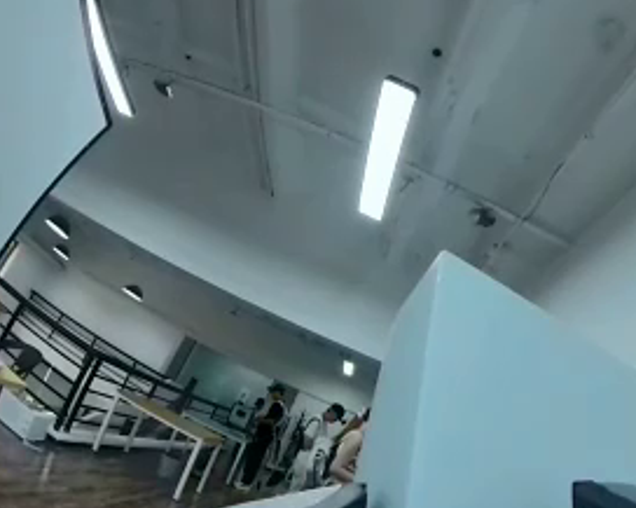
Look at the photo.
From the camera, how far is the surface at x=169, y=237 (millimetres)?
Looks like 4106 millimetres.
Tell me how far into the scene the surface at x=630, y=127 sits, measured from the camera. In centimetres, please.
135 centimetres from the camera.
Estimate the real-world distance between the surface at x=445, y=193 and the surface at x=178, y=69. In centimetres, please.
About 298 centimetres, straight-line.
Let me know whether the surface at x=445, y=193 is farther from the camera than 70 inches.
yes
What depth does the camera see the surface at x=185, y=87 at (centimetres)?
About 379 centimetres.
